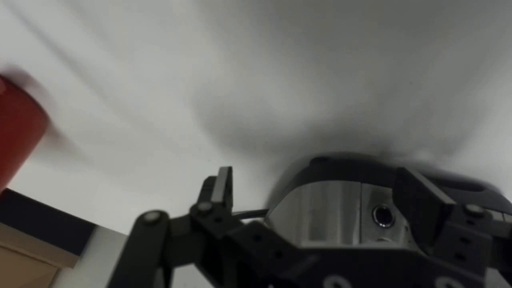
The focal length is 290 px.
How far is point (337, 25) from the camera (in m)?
0.115
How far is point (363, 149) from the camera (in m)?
0.174
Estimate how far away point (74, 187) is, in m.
0.323
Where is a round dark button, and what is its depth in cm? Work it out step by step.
Position in the image: (383, 216)
Endpoints: (378, 206), (387, 227)
Apparent size = √((387 - 378)² + (227 - 206)²) = 23 px
Physical size ≈ 1.1 cm
Depth = focal length · physical size / apparent size = 290 · 1.1 / 23 = 13.9 cm
